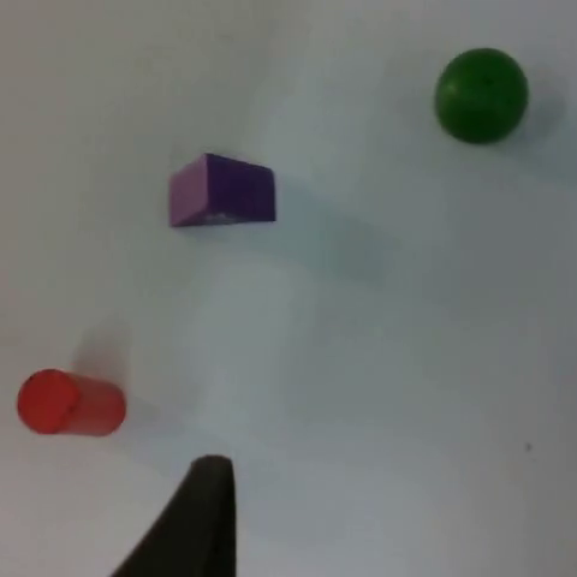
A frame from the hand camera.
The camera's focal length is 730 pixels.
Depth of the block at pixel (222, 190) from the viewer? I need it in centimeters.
Roughly 36.9 centimeters from the viewpoint.
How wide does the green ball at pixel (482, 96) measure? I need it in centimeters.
Maybe 4.3 centimeters.
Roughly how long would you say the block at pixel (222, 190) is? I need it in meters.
I'd guess 0.058 meters.
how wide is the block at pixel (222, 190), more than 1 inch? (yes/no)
yes
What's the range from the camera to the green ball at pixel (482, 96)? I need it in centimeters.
Approximately 34.3 centimeters.
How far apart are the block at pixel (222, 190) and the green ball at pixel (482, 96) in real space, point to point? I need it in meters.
Around 0.131 meters, point to point.
